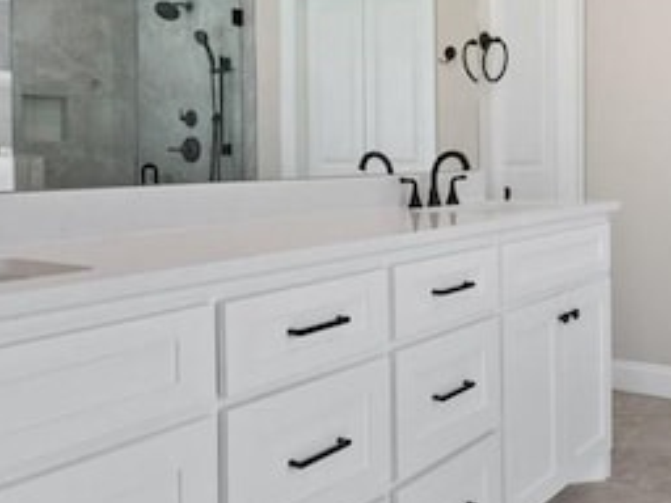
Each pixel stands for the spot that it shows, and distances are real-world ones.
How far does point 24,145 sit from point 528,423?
52.3 inches

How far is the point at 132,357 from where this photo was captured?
4.13ft

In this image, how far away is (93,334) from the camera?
121 centimetres

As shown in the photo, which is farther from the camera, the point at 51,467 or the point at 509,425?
the point at 509,425

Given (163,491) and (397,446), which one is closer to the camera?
(163,491)

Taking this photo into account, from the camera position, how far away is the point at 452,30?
2.74 meters

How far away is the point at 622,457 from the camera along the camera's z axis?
9.33 feet

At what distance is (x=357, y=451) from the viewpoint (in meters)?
1.64

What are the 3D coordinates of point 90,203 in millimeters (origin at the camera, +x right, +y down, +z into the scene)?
(-489, -109, 1850)

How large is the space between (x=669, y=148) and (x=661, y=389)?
1.05 metres

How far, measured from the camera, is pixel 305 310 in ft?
4.95

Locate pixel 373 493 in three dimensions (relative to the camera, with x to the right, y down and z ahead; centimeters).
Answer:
(9, 46, 168)

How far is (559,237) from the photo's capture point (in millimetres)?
2240

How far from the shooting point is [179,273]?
4.22 ft

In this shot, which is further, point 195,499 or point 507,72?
point 507,72

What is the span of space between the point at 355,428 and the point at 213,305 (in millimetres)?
428

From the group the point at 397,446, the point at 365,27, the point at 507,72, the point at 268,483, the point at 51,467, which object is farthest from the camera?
the point at 507,72

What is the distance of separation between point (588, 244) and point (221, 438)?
138cm

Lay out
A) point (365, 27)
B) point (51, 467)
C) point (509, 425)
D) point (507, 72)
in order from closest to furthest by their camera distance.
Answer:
point (51, 467)
point (509, 425)
point (365, 27)
point (507, 72)

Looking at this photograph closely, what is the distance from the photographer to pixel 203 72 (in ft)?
6.68

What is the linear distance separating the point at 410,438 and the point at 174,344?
65cm

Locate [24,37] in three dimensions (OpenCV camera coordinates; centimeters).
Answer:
(-58, -42, 171)

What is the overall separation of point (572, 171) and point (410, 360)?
211 cm
